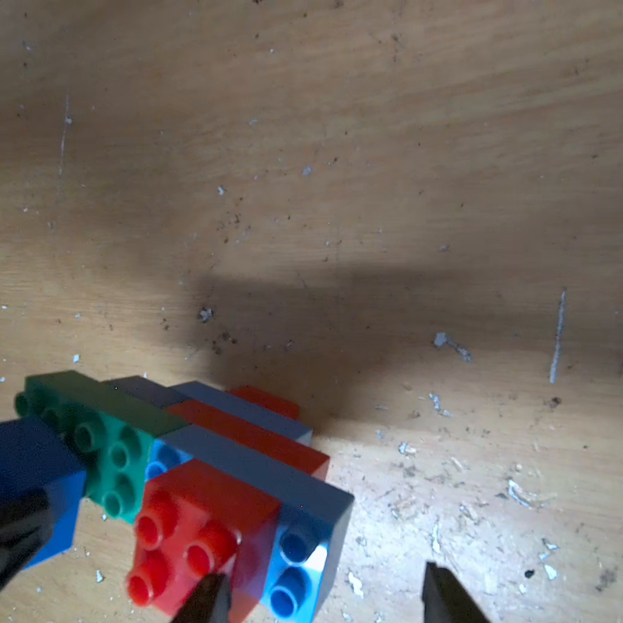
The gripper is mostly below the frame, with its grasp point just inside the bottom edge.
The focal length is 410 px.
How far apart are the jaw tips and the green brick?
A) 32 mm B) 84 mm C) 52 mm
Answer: B) 84 mm
